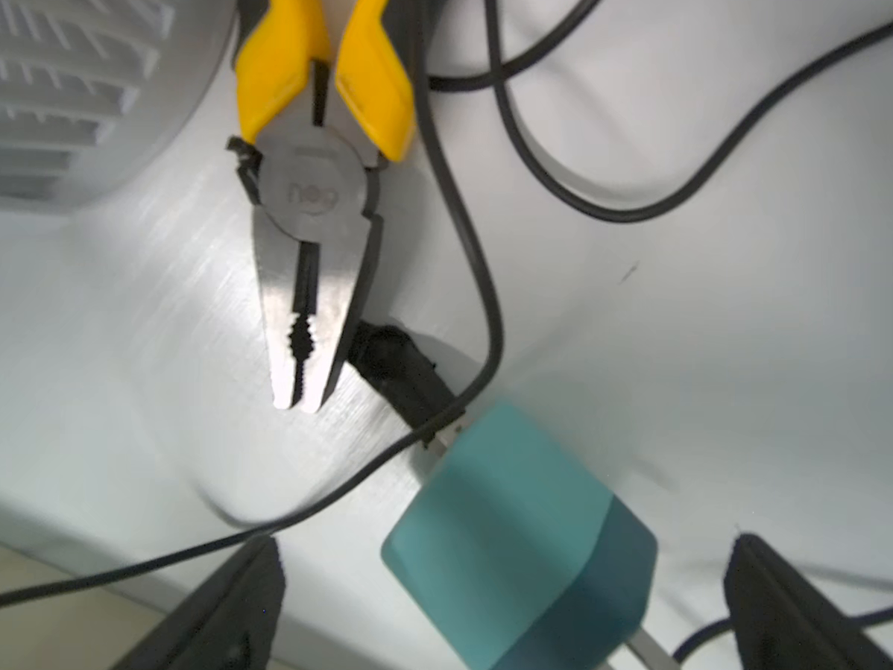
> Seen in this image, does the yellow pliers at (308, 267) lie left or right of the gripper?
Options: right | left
left
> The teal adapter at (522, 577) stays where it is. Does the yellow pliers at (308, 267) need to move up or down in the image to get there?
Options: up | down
down
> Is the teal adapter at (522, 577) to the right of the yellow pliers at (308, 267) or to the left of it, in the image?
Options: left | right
right
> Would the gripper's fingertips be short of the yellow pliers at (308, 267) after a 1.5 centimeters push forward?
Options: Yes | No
Yes
